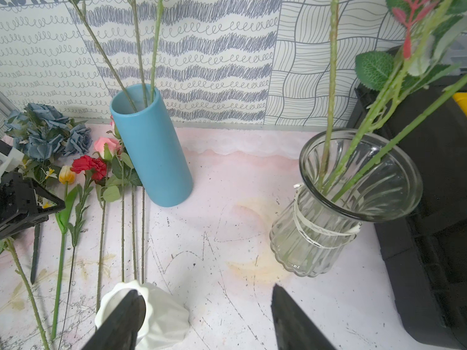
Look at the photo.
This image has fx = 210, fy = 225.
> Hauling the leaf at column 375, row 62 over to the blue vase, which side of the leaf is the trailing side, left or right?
right
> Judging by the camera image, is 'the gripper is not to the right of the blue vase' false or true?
false
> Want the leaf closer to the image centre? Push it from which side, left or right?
right
